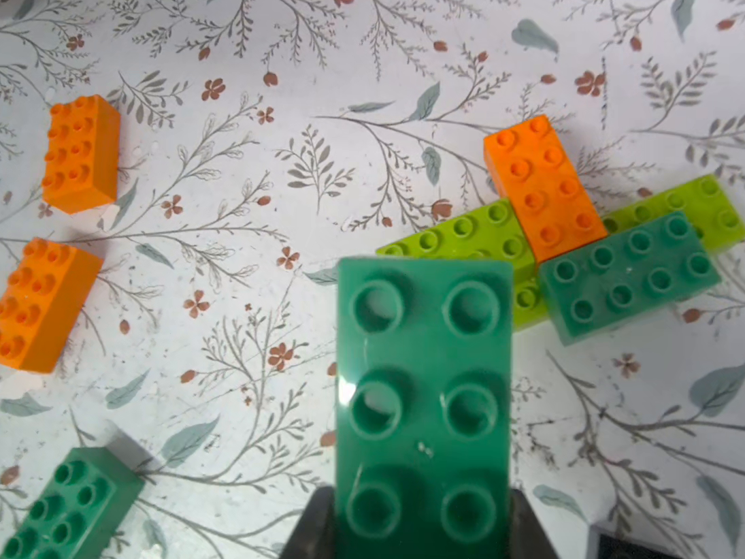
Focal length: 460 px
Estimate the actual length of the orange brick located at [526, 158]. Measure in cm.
6 centimetres
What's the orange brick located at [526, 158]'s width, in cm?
3 centimetres
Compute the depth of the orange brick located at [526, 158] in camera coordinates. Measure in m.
0.21 metres
